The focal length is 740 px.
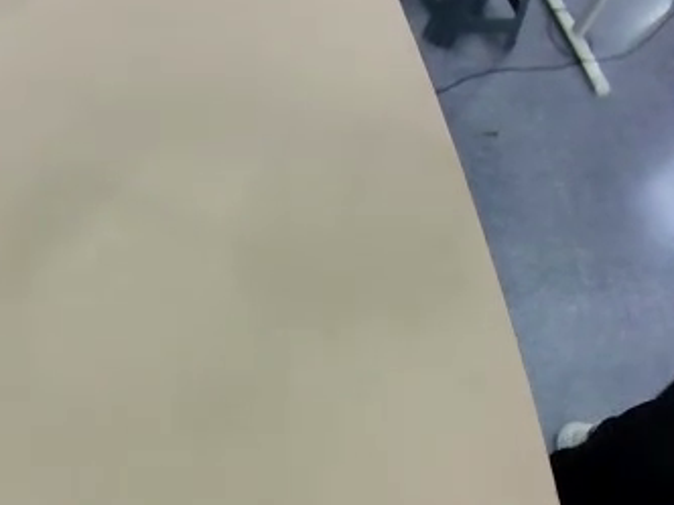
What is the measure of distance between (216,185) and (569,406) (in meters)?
1.33

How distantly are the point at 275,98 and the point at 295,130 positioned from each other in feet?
0.18

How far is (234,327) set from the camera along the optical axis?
2.387 feet

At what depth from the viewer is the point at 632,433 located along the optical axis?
1.18 metres

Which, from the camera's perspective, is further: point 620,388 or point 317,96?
point 620,388

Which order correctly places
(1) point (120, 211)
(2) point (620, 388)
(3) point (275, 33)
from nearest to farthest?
(1) point (120, 211) → (3) point (275, 33) → (2) point (620, 388)

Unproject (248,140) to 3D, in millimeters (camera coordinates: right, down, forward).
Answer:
(-100, -131, 844)

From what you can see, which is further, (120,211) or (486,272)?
(486,272)

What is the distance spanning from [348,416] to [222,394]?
126mm

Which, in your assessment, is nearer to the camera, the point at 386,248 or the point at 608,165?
the point at 386,248

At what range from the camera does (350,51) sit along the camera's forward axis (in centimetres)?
95.1

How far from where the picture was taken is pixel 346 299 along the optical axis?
0.77 metres

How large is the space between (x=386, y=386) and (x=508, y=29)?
6.371 ft

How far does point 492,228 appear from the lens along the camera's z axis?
6.641 feet

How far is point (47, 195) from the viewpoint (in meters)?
0.75

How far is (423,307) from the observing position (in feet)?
2.60

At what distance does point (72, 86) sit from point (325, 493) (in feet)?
1.82

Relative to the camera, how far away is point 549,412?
178.7cm

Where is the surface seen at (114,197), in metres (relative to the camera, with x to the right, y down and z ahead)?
(-0.238, -0.063, 0.768)

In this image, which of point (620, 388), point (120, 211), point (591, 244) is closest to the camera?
point (120, 211)

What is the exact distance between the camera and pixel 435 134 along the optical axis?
91.5 centimetres

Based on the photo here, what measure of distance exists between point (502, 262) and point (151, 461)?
147.9 cm

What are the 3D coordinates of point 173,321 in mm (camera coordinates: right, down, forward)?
(-162, 68, 715)
